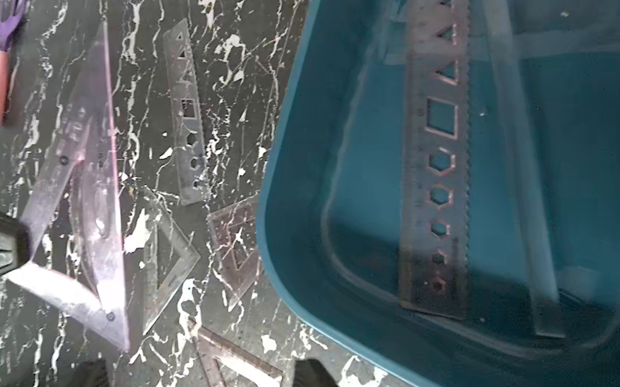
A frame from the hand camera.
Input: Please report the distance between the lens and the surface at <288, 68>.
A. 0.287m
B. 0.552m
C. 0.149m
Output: A
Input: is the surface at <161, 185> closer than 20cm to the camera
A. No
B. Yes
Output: A
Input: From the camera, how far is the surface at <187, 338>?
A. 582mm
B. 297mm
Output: B
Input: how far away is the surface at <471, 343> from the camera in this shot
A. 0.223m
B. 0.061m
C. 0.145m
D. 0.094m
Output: A
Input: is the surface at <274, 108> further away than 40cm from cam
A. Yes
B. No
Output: B
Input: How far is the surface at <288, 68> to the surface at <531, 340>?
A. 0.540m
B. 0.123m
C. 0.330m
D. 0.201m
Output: D
